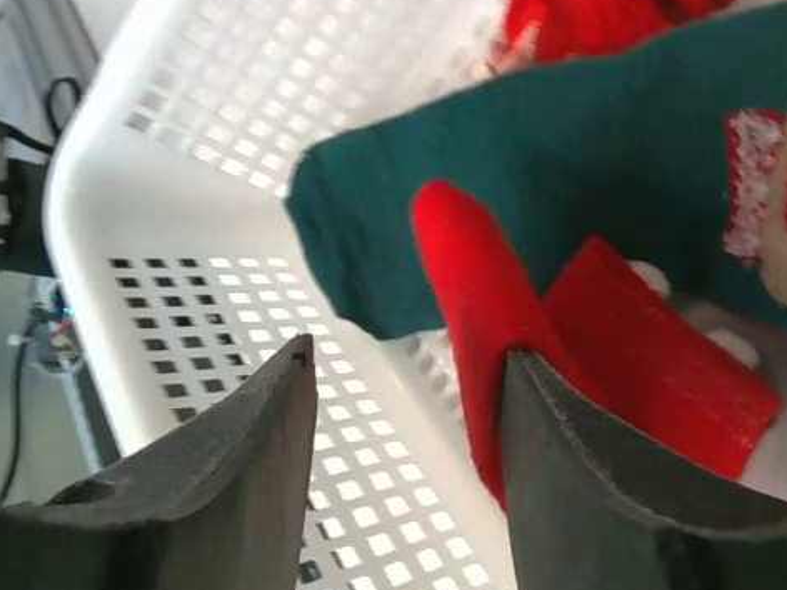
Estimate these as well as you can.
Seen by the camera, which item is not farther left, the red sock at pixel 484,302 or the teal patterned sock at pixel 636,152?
the teal patterned sock

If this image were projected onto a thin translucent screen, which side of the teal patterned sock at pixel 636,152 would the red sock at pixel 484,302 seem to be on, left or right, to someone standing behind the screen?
right

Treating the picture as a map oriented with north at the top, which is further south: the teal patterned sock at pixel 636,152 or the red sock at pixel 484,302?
the red sock

